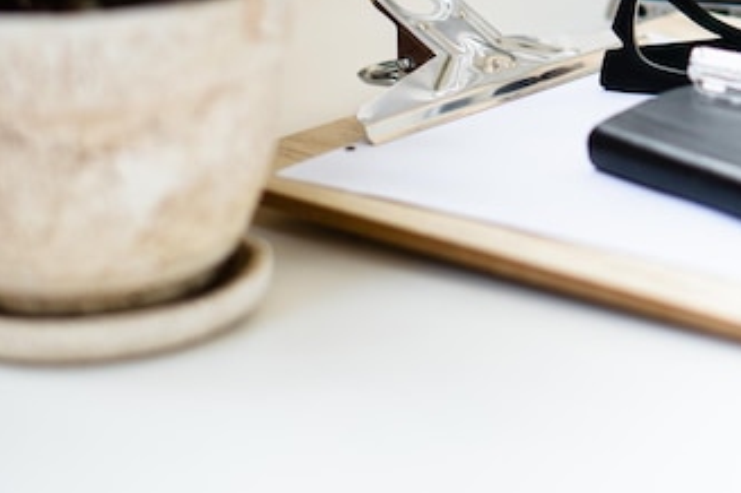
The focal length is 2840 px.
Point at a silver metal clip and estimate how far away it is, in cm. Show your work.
Pixel: (452, 59)
Edges: (362, 68), (597, 66)
Size in the image = √((597 - 362)² + (68 - 66)²) = 235 px
True size ≈ 6.9 cm
Depth = focal length · true size / size in the image = 2840 · 6.9 / 235 = 83.4 cm
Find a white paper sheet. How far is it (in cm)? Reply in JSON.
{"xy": [708, 240], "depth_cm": 72.4}
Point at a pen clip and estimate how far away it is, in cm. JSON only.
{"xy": [735, 84], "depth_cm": 77.3}
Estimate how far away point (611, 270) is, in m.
0.714
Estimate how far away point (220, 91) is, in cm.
67.7
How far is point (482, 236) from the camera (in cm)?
73.4
